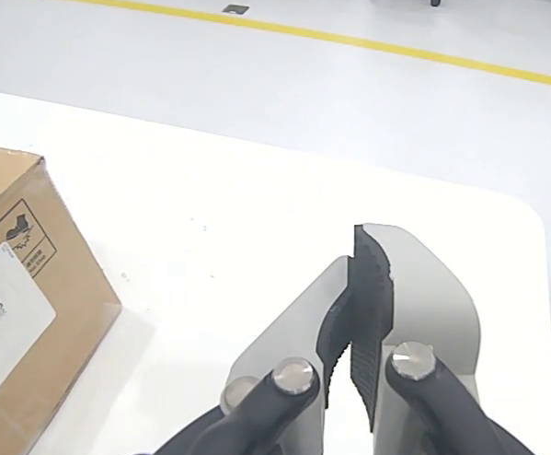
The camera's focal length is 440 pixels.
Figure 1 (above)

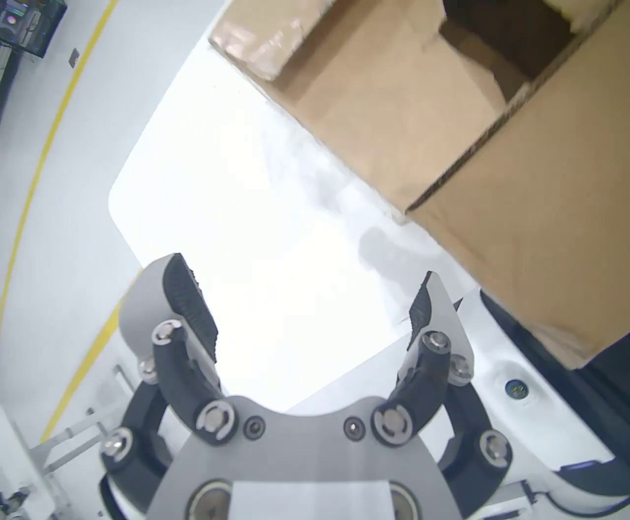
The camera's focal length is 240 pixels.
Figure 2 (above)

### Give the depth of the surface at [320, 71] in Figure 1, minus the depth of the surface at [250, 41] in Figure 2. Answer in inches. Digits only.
71.7

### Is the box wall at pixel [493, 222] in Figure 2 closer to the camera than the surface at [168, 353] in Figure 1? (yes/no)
Yes.

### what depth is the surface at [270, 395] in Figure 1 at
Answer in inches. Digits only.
3.4

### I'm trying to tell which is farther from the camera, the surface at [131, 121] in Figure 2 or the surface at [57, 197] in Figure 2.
surface at [57, 197] in Figure 2

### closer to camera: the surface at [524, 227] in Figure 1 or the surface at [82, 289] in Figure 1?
surface at [82, 289] in Figure 1

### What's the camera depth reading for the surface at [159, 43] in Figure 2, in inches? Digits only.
46.5

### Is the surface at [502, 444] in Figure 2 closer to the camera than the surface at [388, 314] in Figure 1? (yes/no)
Yes.

